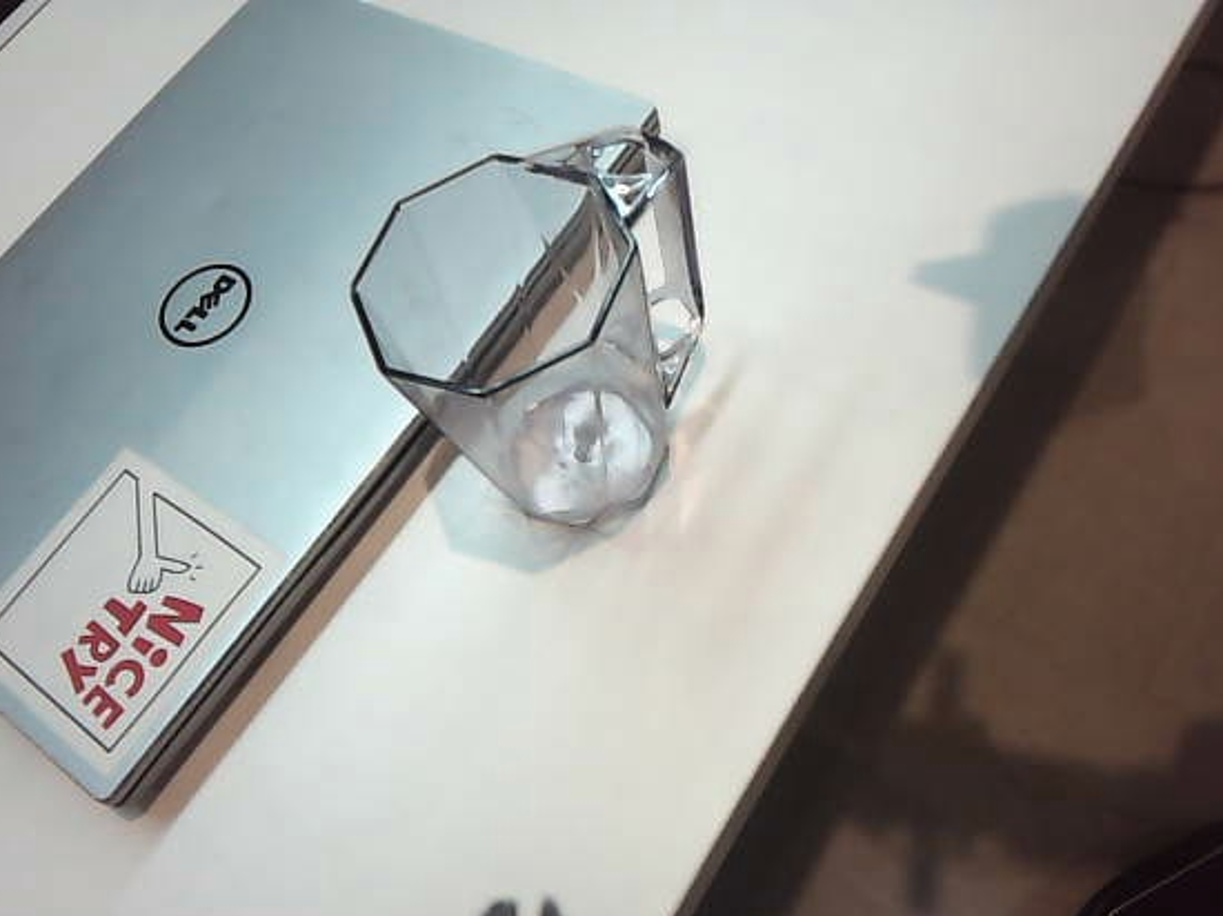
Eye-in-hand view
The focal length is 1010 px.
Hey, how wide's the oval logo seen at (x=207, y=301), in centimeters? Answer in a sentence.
A grasp on the oval logo seen at (x=207, y=301) requires a jaw opening of about 4.0 cm.
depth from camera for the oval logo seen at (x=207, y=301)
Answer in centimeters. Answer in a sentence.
The oval logo seen at (x=207, y=301) lies at roughly 40.4 cm from the camera.
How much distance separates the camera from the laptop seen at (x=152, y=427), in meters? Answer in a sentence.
The laptop seen at (x=152, y=427) lies at roughly 0.382 m from the camera.
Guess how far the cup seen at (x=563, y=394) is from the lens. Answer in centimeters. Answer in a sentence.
Relative to the camera, the cup seen at (x=563, y=394) sits at a depth of 27.5 cm.
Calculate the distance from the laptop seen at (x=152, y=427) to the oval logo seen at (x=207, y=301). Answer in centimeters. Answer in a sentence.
The distance separating the laptop seen at (x=152, y=427) and the oval logo seen at (x=207, y=301) is roughly 5.8 cm.
